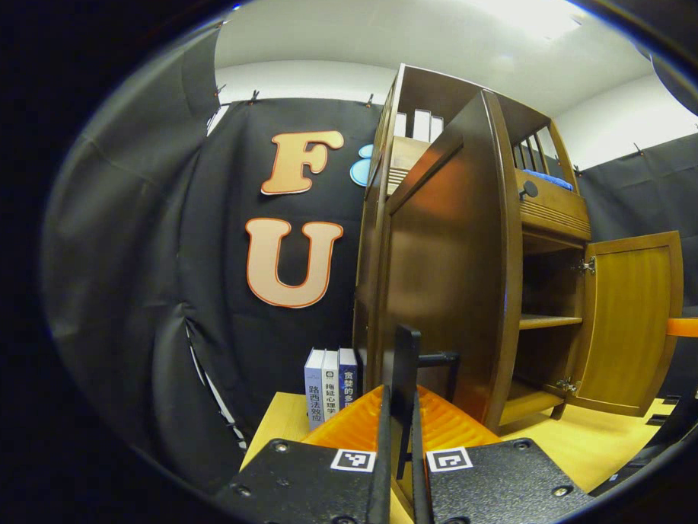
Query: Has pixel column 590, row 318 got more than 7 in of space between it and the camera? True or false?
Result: True
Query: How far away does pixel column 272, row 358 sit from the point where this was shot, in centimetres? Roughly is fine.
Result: Maybe 79 cm.
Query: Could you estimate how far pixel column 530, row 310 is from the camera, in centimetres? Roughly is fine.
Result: About 61 cm from the camera.
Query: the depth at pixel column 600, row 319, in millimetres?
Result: Depth: 330 mm.
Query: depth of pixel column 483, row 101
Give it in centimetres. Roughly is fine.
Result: About 12 cm.
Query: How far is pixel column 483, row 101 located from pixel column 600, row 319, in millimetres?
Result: Just about 621 mm.
